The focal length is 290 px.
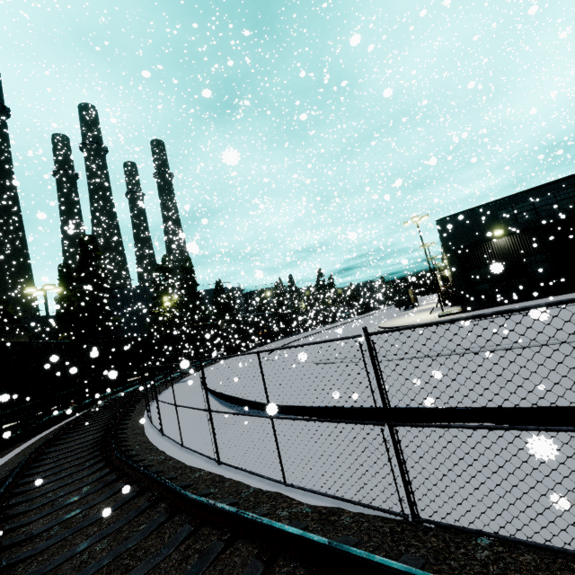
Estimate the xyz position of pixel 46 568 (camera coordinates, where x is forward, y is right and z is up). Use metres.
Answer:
(3.61, -3.03, -3.53)

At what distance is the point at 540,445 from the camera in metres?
2.02

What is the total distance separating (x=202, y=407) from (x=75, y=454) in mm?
4207

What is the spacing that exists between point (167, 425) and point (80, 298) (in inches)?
1337

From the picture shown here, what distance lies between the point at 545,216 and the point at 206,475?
26.6 metres

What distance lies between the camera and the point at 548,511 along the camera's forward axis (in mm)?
2898

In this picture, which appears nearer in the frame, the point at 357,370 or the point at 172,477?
the point at 172,477

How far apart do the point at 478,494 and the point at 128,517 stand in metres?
4.84

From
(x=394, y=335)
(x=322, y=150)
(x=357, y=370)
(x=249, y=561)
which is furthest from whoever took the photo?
(x=394, y=335)

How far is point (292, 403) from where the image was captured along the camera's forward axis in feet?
27.2

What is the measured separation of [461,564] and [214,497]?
339 cm

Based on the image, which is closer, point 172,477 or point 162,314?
point 172,477

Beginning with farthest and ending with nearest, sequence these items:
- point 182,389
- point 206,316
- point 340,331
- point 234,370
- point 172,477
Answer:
point 206,316, point 234,370, point 182,389, point 340,331, point 172,477

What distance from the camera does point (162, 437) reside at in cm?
851

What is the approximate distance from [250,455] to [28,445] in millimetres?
11949

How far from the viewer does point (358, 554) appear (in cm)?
246

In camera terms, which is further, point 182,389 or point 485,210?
point 485,210

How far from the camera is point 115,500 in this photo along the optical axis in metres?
5.01

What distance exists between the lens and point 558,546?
2525 mm

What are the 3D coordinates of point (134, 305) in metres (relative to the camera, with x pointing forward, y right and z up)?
(43.88, -23.38, -2.81)

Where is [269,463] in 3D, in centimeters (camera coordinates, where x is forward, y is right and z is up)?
(534, -33, -326)

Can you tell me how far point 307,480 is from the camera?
4480 mm

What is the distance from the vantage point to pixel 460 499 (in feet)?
11.0
